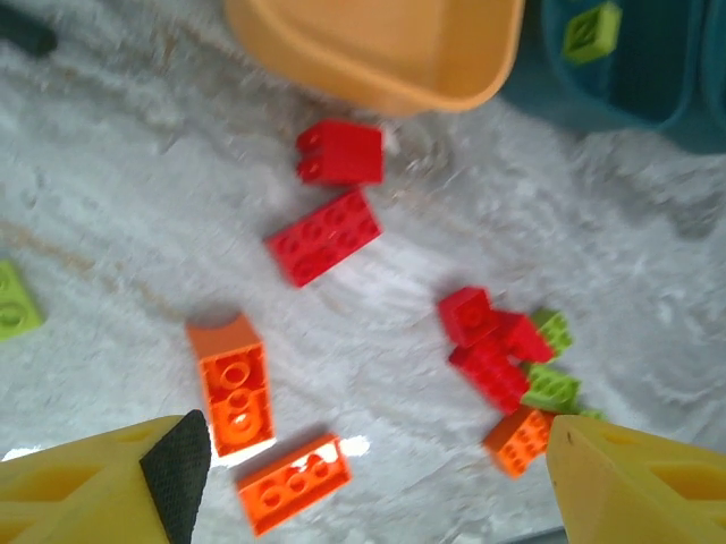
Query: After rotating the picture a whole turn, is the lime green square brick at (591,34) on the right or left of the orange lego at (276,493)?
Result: right
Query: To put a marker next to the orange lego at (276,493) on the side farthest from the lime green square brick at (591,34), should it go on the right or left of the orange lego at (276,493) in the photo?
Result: left
